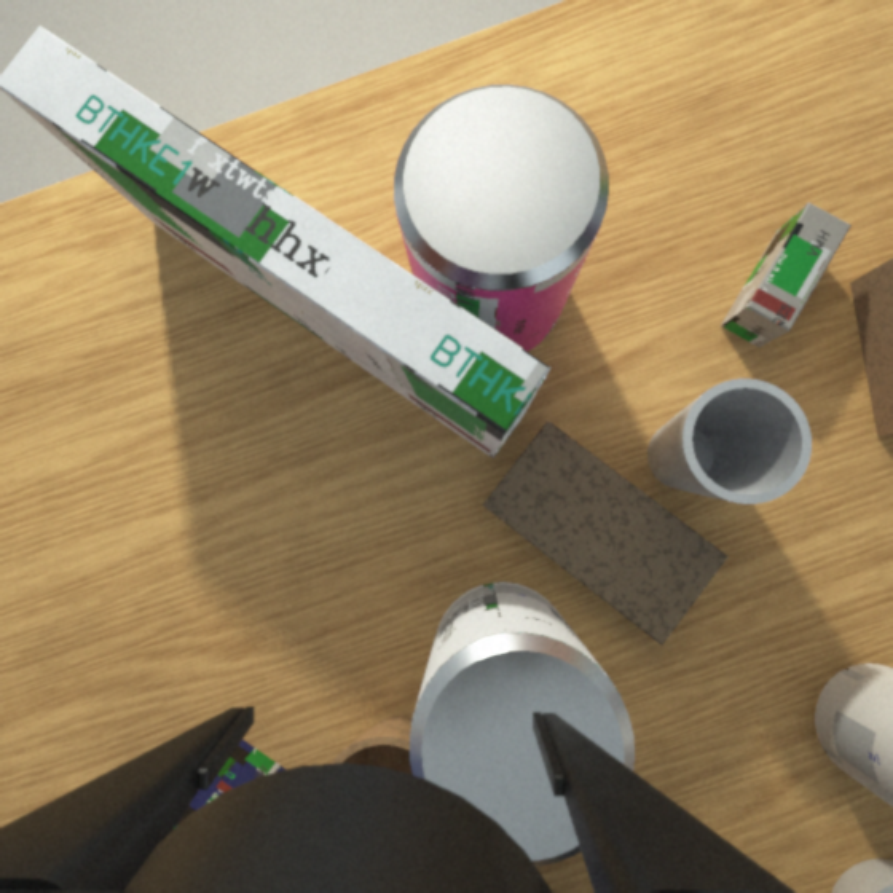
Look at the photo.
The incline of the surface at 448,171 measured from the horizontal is 0°.
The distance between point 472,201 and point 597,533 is 159 mm.
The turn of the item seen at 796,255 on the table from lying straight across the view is 58°.
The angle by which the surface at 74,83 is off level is 0°.
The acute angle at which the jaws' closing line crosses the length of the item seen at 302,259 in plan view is 34°.
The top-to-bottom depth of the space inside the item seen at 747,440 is 67 mm.
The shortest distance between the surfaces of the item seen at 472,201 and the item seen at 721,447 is 66 mm.
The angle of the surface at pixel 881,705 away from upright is 0°.
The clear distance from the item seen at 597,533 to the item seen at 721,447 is 11 mm.
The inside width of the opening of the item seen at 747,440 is 41 mm.
